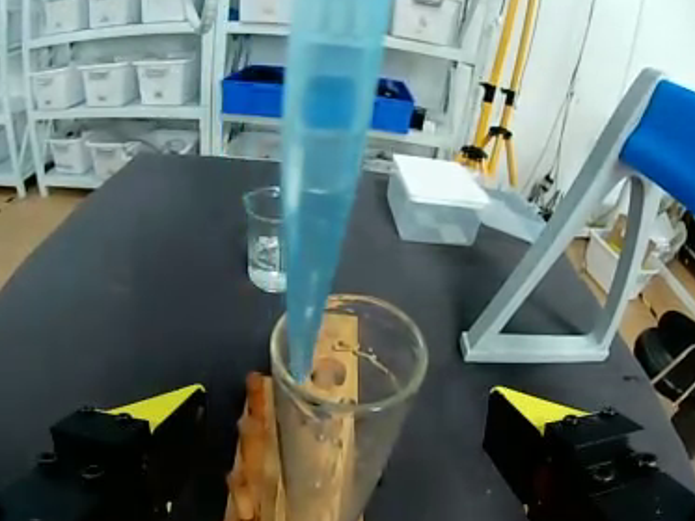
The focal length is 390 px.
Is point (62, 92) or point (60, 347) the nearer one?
point (60, 347)

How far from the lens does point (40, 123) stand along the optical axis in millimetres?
1713

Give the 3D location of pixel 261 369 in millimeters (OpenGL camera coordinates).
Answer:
(-67, -85, -293)

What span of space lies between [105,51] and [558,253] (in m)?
2.515

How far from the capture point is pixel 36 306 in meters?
0.293

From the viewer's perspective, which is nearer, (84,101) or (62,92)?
(62,92)

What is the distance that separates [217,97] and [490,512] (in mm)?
1819

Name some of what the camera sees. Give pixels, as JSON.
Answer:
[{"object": "glass test tube", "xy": [343, 436]}]

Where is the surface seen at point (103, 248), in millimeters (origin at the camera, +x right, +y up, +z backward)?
(-276, 13, -383)

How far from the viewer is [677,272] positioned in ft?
7.057

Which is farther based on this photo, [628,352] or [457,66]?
[457,66]

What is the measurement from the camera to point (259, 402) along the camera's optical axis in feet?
0.675

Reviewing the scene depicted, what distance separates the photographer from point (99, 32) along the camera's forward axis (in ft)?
4.495

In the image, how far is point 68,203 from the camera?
182.2 cm

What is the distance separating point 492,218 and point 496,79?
1.247 meters

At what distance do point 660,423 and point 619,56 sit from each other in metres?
2.641

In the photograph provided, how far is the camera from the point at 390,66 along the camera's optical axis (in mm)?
2006

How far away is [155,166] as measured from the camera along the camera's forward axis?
0.574 metres
